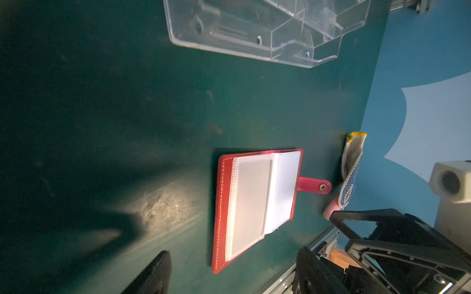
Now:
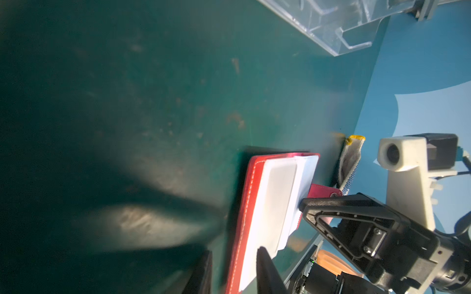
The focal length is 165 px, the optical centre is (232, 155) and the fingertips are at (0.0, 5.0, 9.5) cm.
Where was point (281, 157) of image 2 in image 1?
[253, 155]
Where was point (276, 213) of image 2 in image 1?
[254, 203]
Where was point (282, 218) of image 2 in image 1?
[262, 207]
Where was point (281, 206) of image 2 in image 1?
[259, 197]
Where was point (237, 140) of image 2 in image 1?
[217, 142]
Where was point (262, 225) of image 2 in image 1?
[240, 213]
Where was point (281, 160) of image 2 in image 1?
[252, 157]
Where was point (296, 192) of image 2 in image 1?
[277, 184]
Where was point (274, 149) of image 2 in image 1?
[255, 148]
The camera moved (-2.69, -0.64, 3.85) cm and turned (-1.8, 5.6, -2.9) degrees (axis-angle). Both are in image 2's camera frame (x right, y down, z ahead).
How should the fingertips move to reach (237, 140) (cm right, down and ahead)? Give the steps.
Same point in image 1: (217, 142)
Lens distortion: small
Without the rotation = (217, 142) rotated by (1.8, -5.6, 2.9) degrees = (201, 135)
Disparity in x = 201 - 237 = -36 px
Pixels from centre = 201 - 232 = -31 px
Depth = (focal length × move right - pixels from centre × move ahead) / disparity = (165 × (-2.69) - (-31) × 3.85) / (-36) = (-443.85 - (-119.35)) / (-36) = -324.5 / (-36) = 9.0 cm
Right of the camera = (x - centre x) × depth / focal length = (237 - 232) × 9.0 / 165 = 0.3 cm
Down from the camera = (y - centre y) × depth / focal length = (140 - 155) × 9.0 / 165 = -0.8 cm
From the fingertips = (right, down, depth) - fingertips = (0.3, -0.8, 9.0) - (0.0, 5.0, 9.5) = (0.3, -5.8, -0.5) cm
Would closing now pinch that exact spot? no
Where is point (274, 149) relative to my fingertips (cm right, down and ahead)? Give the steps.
Same point in image 1: (255, 148)
Lens distortion: small
Without the rotation = (255, 148) rotated by (1.8, -5.6, 2.9) degrees = (239, 144)
Disparity in x = 239 - 274 = -35 px
Pixels from centre = 239 - 232 = 7 px
Depth = (focal length × move right - pixels from centre × move ahead) / disparity = (165 × (-2.69) - 7 × 3.85) / (-35) = (-443.85 - 26.95) / (-35) = -470.8 / (-35) = 13.5 cm
Right of the camera = (x - centre x) × depth / focal length = (274 - 232) × 13.5 / 165 = 3.4 cm
Down from the camera = (y - centre y) × depth / focal length = (149 - 155) × 13.5 / 165 = -0.5 cm
From the fingertips = (right, down, depth) - fingertips = (3.4, -0.5, 13.5) - (0.0, 5.0, 9.5) = (3.4, -5.5, 4.0) cm
Would closing now pinch that exact spot? no
